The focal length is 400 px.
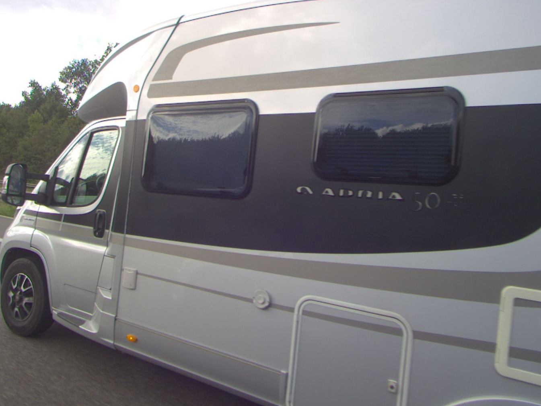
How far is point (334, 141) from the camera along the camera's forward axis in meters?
2.29

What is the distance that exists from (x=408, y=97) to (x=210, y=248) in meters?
1.44

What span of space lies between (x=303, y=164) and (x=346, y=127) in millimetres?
320

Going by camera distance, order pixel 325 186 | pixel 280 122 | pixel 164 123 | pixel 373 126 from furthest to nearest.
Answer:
pixel 164 123
pixel 280 122
pixel 325 186
pixel 373 126

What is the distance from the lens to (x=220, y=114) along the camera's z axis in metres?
2.61

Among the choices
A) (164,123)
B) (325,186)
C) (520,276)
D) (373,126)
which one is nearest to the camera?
(520,276)

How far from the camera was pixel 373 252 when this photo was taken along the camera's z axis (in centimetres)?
209

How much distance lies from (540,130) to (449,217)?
0.53 metres

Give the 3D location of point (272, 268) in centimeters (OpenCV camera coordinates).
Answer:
(1, 38, 237)

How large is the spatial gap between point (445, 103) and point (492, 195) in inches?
18.8

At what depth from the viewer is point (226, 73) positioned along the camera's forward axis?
8.48 ft

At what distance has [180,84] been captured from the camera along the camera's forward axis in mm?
2795

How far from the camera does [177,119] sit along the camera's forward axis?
3.02m

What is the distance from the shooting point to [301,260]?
7.71ft

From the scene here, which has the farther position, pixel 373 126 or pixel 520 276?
pixel 373 126

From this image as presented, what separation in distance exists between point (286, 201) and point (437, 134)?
867mm

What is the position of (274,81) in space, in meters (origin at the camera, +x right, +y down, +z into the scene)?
(0.02, -0.71, 2.44)

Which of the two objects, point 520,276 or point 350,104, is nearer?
point 520,276

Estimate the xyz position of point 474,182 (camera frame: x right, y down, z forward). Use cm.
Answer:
(97, -9, 199)

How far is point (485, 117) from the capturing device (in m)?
2.00

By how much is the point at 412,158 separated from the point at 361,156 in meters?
0.30

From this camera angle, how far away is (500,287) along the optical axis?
6.14 ft

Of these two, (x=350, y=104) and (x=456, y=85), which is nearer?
(x=456, y=85)
